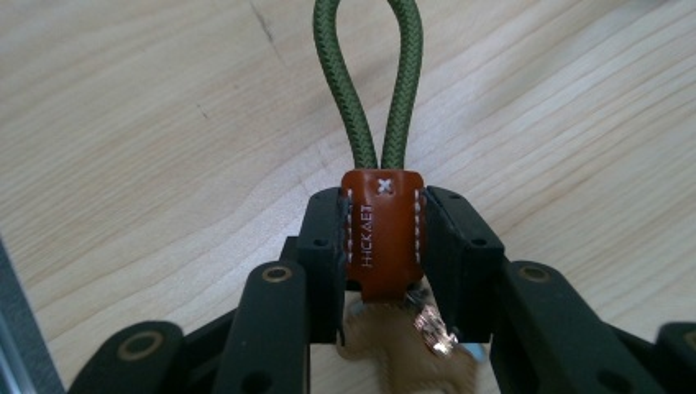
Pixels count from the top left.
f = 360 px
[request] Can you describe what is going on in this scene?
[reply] A black gripper is closed around a brown leather keychain above a light wooden surface. A loop of green braided cord sticks out from one end of the leather, and a shiny metal clasp and a tan piece are at the other end.
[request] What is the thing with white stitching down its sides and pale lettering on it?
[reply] It is a brown leather tab that looks like part of a keychain or strap.
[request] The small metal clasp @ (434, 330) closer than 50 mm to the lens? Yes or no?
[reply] No.
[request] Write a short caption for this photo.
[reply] Robot gripper holding a leather keychain
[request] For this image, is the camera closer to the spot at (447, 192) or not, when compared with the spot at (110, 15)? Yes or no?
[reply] Yes.
